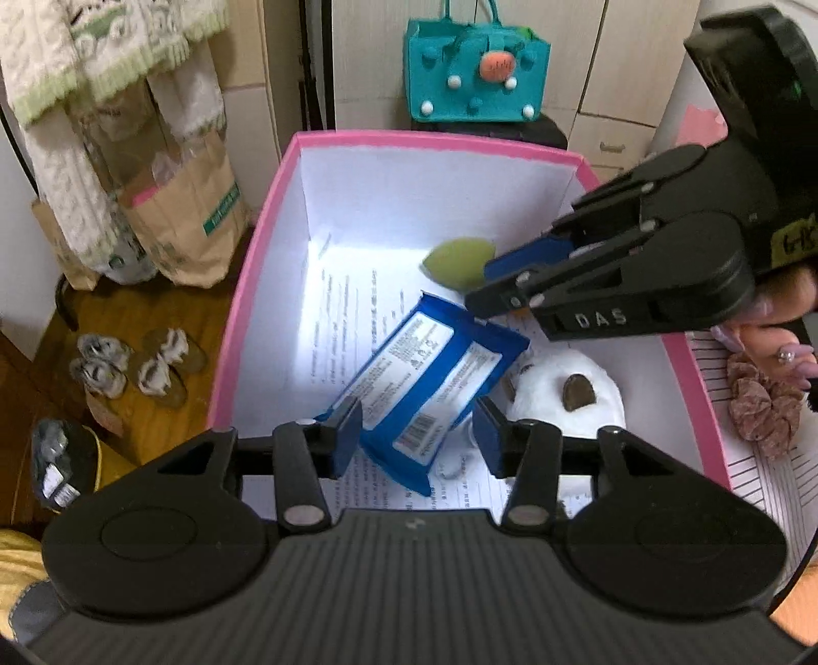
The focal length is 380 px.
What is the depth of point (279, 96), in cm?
88.8
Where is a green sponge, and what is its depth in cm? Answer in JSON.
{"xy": [457, 262], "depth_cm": 26.8}
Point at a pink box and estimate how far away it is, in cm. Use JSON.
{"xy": [245, 307], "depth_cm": 14.5}
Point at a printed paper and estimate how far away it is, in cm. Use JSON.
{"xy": [342, 316], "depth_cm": 26.5}
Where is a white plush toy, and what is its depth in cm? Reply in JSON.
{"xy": [567, 399], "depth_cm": 16.1}
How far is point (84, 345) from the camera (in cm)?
82.7
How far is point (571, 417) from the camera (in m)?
0.161
